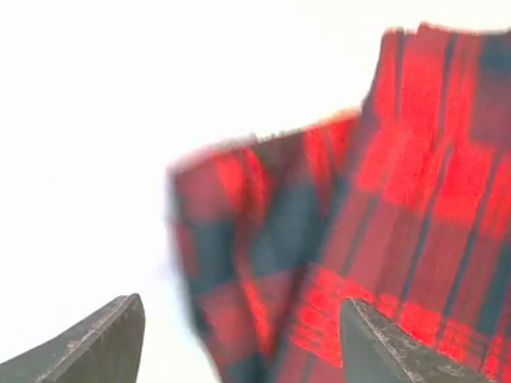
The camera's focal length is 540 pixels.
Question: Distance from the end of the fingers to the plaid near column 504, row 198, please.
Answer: 165 mm

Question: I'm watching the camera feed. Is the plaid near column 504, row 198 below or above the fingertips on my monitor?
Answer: above

